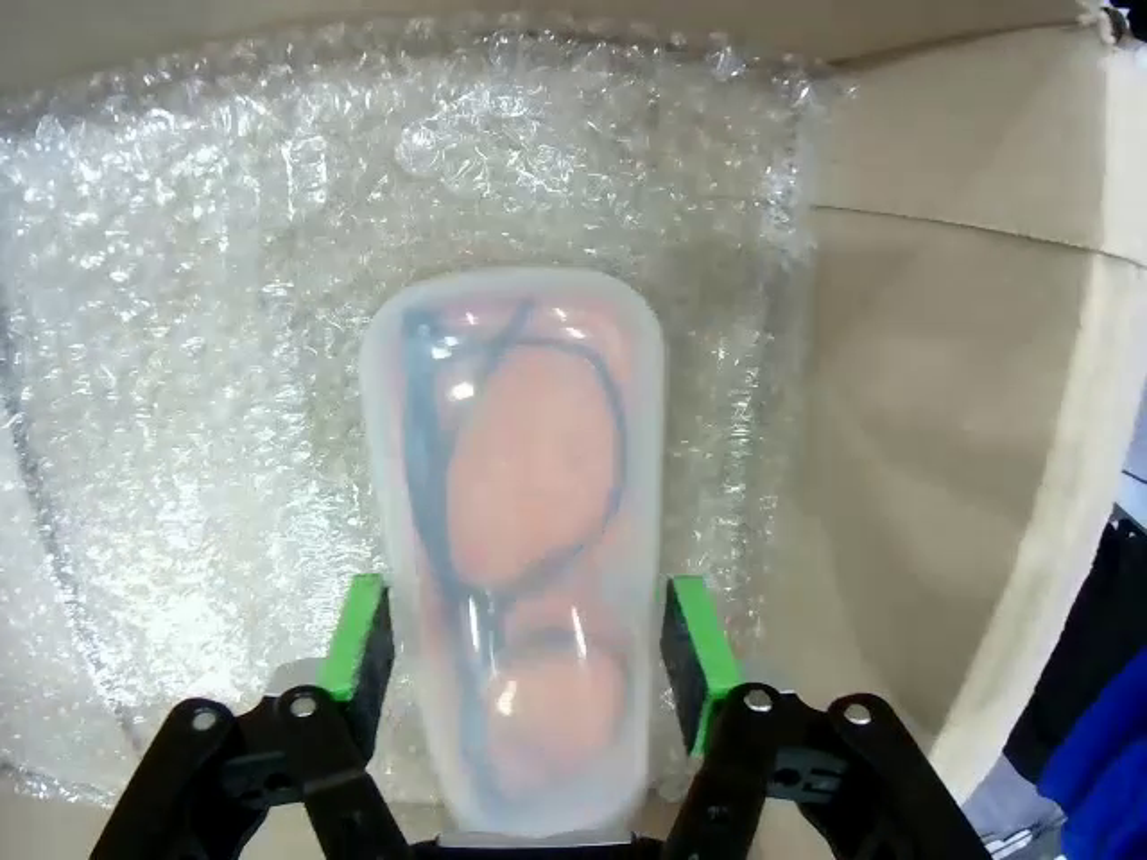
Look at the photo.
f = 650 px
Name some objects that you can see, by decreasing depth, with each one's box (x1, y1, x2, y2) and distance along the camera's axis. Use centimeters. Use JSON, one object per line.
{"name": "clear bubble wrap", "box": [0, 18, 819, 801], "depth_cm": 12.7}
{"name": "cardboard box", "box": [0, 0, 1147, 797], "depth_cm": 10.0}

